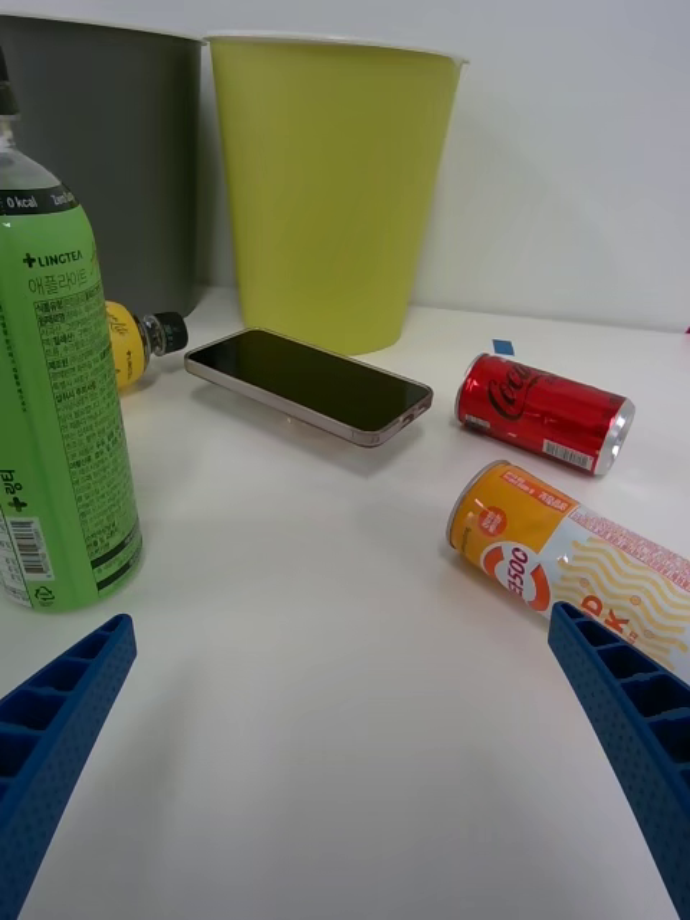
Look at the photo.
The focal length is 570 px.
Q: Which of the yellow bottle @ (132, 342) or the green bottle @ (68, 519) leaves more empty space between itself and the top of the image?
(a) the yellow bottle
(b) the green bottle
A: (b)
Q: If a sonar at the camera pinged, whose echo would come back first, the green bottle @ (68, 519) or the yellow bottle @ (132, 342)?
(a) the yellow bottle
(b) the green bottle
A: (b)
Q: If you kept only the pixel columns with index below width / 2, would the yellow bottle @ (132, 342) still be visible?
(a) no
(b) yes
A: (b)
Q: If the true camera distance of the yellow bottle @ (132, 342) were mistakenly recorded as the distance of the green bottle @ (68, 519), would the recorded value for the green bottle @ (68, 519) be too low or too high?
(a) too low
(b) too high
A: (b)
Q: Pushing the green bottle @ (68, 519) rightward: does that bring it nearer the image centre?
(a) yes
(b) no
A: (a)
